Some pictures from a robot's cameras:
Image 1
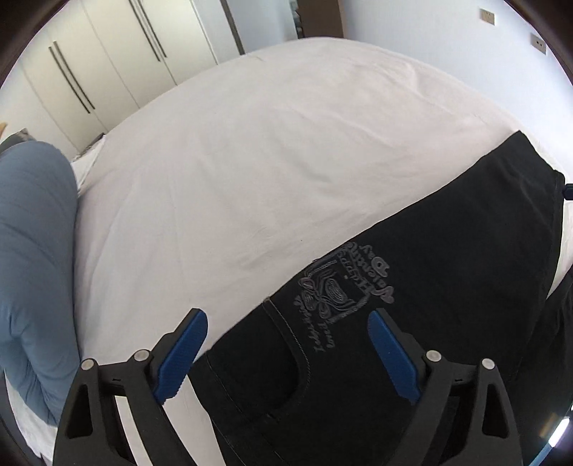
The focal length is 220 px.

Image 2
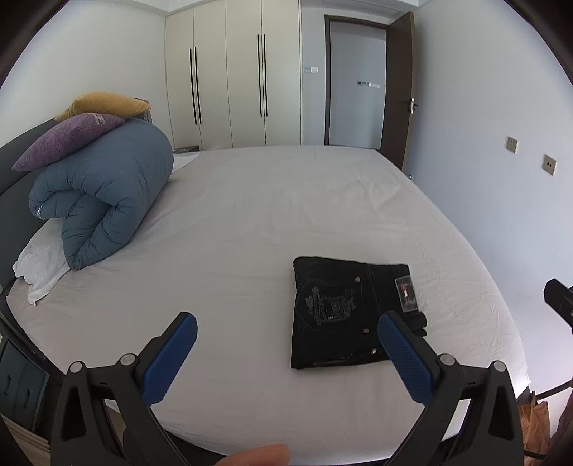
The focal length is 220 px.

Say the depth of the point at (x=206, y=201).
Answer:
0.813 meters.
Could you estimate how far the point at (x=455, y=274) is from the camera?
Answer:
0.471 meters.
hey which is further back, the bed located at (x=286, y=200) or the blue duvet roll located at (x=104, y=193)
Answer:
The bed.
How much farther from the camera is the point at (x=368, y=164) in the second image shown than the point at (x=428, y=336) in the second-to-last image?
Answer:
0.978 meters.
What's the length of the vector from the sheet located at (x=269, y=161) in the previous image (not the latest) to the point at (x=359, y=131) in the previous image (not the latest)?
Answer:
0.153 meters.
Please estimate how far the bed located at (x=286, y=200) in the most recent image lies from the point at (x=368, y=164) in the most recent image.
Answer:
0.650 meters.
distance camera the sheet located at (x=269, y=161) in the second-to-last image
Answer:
0.306 meters.
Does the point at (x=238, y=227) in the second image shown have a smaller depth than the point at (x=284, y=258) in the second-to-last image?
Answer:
No.
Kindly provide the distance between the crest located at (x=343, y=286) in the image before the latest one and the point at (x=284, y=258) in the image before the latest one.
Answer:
0.077 meters.
